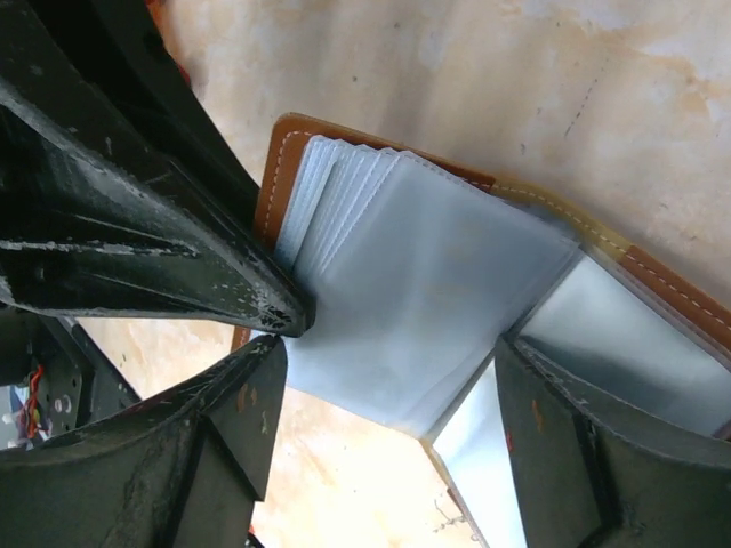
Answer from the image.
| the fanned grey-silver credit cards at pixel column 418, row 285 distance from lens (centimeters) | 13.5 |
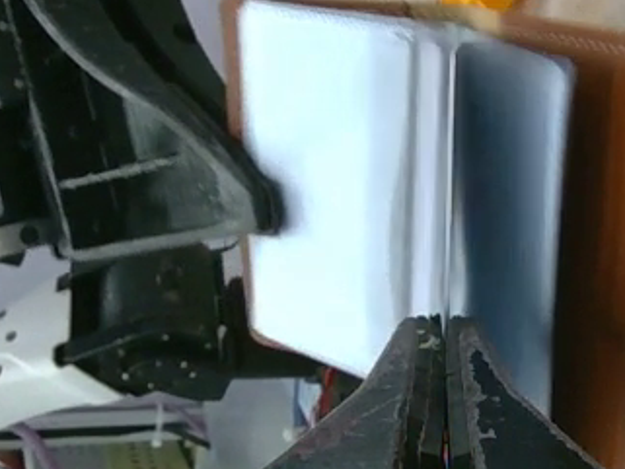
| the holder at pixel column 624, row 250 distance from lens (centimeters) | 13.5 |
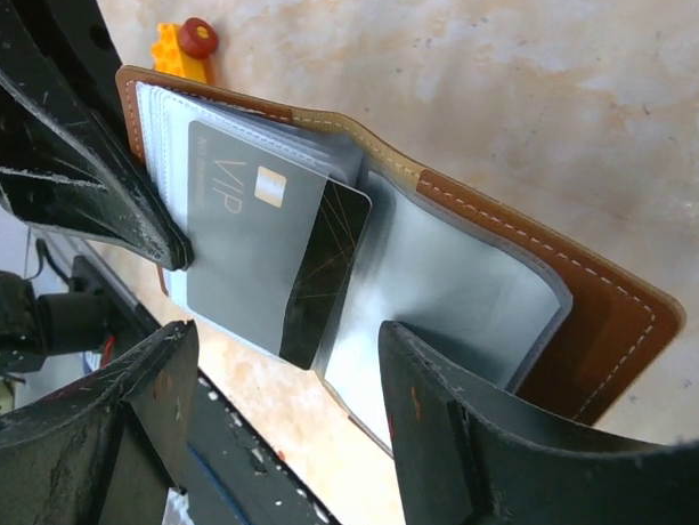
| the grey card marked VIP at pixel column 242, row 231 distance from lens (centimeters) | 14.8 |
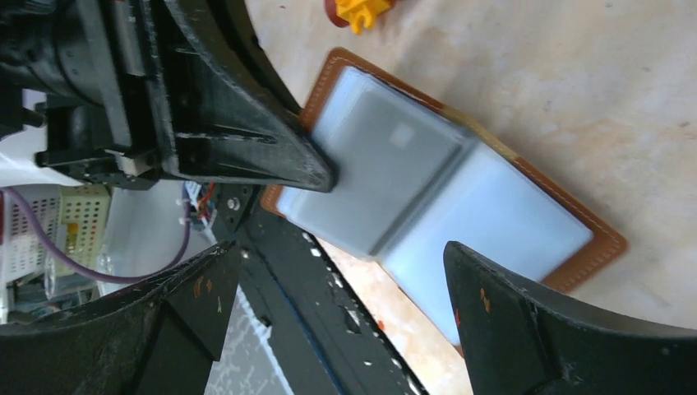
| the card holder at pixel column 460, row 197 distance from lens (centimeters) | 16.9 |
